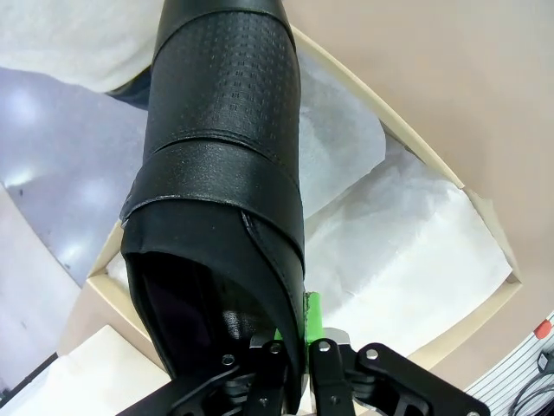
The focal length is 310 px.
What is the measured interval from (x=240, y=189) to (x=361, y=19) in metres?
0.319

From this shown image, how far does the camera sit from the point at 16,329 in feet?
6.756

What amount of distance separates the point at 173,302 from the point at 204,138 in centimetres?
6.3

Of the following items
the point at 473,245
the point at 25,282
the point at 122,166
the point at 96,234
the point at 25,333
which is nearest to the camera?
the point at 473,245

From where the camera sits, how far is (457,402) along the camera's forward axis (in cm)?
6.8

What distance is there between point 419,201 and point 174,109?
20.1 centimetres

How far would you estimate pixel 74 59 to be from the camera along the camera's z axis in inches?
12.25

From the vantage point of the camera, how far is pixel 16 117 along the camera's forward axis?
60.00 inches

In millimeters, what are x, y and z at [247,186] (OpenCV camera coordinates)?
(-9, -9, 96)

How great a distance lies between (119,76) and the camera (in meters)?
0.407

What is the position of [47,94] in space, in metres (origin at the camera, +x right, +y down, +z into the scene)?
(-1.399, -0.744, 1.443)

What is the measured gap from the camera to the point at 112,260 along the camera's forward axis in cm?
33.5

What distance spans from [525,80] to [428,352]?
38.8 cm

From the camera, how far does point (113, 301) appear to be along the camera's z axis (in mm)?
313

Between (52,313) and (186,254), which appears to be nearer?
(186,254)

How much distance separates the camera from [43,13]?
206mm

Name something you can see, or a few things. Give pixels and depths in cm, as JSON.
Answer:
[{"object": "box", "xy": [495, 238], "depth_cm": 26.8}, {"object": "shoe", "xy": [227, 130], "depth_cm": 10.2}]

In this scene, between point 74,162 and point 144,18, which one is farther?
point 74,162
